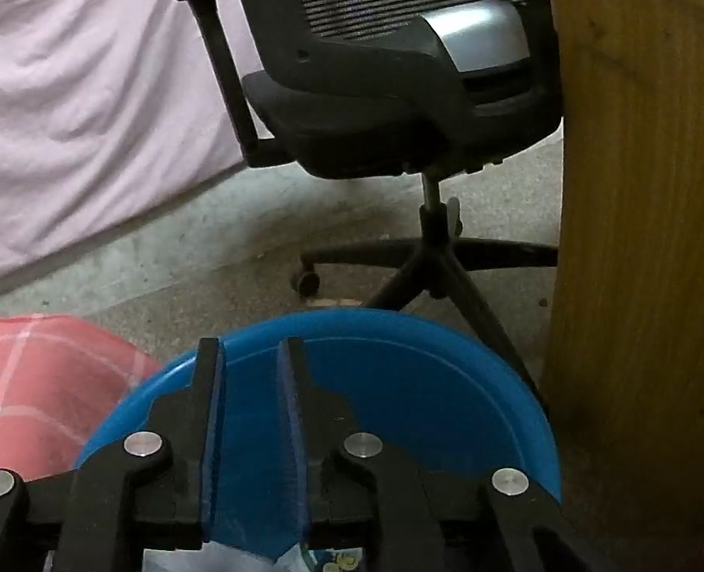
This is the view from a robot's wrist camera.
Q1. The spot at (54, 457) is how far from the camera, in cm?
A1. roughly 23.2 cm

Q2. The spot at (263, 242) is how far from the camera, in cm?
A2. roughly 122.7 cm

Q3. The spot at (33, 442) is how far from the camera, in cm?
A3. roughly 22.6 cm

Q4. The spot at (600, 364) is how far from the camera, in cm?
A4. roughly 59.8 cm

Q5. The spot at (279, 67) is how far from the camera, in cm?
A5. roughly 44.1 cm

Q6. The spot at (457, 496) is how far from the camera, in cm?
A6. roughly 7.4 cm

